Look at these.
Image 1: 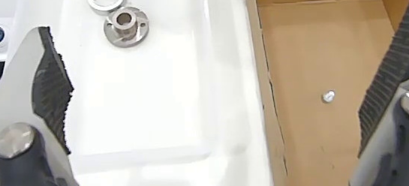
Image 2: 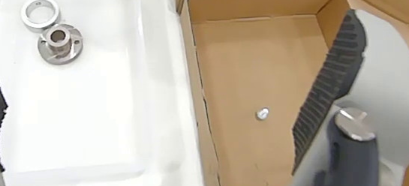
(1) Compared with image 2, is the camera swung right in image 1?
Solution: no
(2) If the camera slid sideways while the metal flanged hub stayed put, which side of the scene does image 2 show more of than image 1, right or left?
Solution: right
